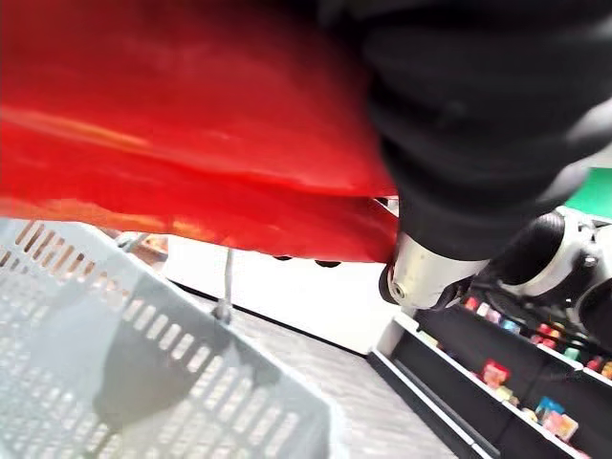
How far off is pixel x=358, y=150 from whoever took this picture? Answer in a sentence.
From where the picture was taken, pixel x=358, y=150 is about 70 millimetres away.
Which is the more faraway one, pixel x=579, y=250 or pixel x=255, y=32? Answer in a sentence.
Between pixel x=579, y=250 and pixel x=255, y=32, the more distant from the lens is pixel x=579, y=250.
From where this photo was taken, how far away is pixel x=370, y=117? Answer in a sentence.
Relative to the camera, pixel x=370, y=117 sits at a depth of 65 millimetres.
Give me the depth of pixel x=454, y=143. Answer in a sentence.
Pixel x=454, y=143 is at a depth of 54 millimetres.
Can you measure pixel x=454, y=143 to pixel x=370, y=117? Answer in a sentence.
From pixel x=454, y=143 to pixel x=370, y=117 it is 20 millimetres.
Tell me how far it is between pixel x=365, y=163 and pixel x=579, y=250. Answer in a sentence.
Going straight from pixel x=365, y=163 to pixel x=579, y=250 covers 202 millimetres.
